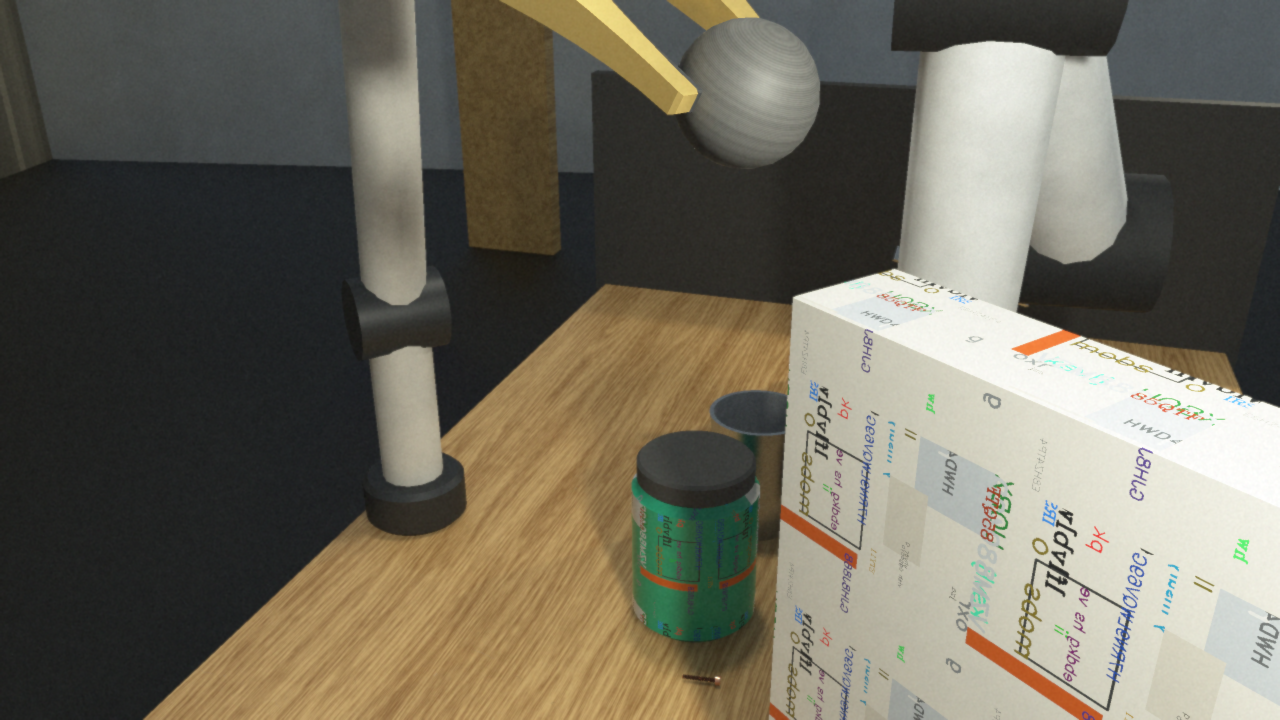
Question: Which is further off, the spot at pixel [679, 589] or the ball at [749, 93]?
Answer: the spot at pixel [679, 589]

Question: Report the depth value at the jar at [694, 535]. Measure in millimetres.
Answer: 622 mm

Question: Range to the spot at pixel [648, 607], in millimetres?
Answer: 659 mm

